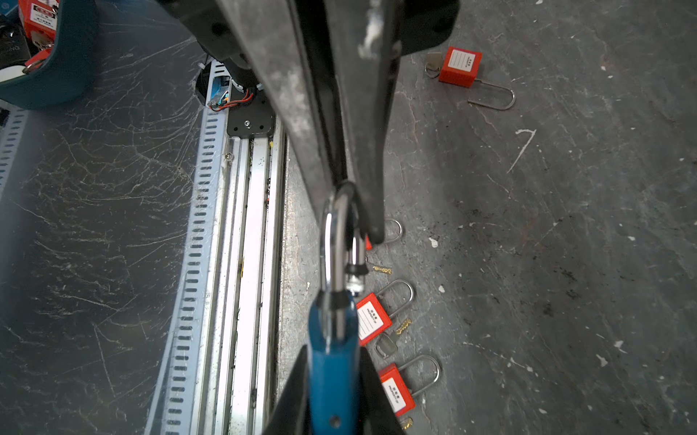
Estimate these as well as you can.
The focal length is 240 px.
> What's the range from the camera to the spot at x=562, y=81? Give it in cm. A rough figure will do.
33
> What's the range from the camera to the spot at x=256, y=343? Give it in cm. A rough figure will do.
31
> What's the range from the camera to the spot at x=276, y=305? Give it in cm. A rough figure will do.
31
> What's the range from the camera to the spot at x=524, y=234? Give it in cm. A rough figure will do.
29
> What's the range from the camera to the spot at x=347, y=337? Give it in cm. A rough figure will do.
6
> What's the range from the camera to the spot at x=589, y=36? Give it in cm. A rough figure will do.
34
